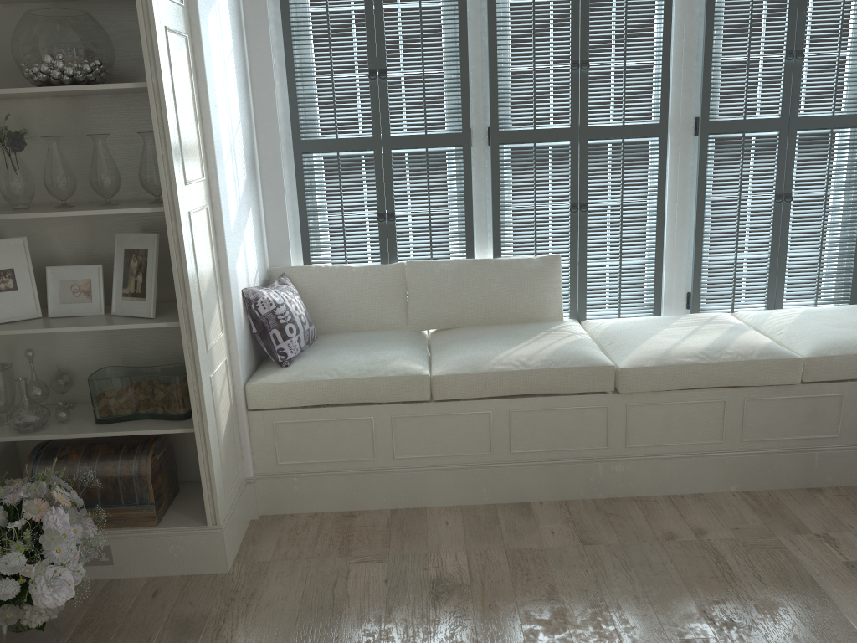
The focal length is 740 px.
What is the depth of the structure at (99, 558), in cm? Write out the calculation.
Edge pixels: (84, 563), (113, 563)
Real span ≈ 10.9 cm
Span in the image = 113 − 84 = 29 px
Depth = focal length × real span / span in the image = 740 × 10.9 / 29 = 278.1 cm
